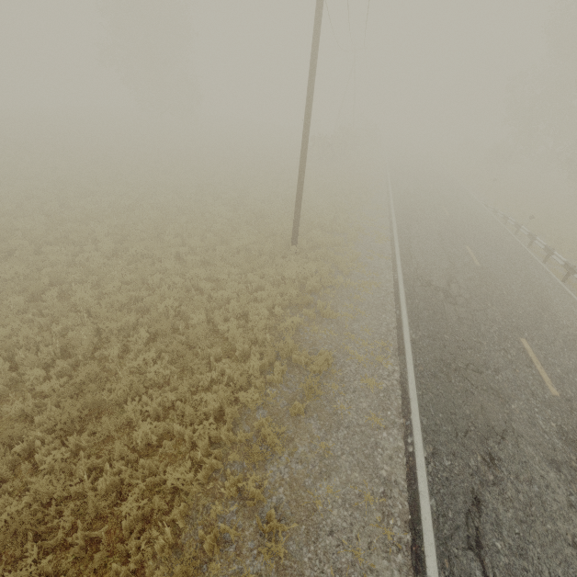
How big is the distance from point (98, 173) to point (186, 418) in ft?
63.9

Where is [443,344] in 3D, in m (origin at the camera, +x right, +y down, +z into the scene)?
(4.68, 1.68, 8.84)

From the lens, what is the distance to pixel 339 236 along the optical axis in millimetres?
14263

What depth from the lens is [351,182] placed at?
82.0ft

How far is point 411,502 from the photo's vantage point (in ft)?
17.6

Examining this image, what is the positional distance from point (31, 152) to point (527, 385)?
1206 inches

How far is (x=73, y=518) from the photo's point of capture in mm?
4612

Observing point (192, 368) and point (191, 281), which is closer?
point (192, 368)

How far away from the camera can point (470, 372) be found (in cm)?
795

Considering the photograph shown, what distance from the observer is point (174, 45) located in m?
34.9

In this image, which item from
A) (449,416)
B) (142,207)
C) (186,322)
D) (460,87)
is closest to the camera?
(449,416)

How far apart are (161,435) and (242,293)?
17.4ft

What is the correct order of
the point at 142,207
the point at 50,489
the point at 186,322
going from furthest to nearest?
the point at 142,207 > the point at 186,322 > the point at 50,489

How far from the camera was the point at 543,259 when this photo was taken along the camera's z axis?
1570 cm

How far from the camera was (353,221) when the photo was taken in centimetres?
1750

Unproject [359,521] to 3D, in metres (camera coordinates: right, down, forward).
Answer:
(1.24, 4.04, 5.09)

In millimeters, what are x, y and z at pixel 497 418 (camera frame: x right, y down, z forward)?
(4867, 3023, 6806)

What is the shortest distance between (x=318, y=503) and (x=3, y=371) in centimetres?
749

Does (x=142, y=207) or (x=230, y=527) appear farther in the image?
(x=142, y=207)

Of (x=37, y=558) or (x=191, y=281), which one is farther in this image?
(x=191, y=281)

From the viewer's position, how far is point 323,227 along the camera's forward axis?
52.1 ft
